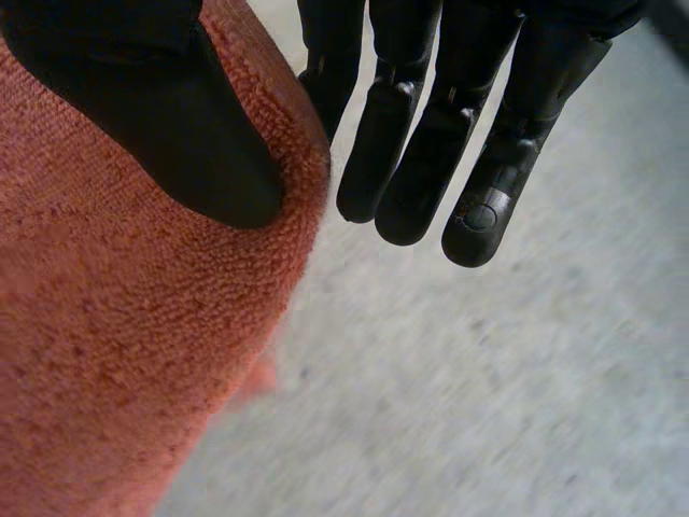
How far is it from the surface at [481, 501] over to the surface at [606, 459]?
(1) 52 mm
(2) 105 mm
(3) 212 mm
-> 3
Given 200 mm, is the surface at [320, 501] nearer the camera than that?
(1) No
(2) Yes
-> 1
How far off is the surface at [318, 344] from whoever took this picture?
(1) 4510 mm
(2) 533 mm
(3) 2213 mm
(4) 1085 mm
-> 2
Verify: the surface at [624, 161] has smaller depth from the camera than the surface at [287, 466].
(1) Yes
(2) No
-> 2
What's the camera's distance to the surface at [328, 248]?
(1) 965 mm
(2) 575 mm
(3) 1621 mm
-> 2
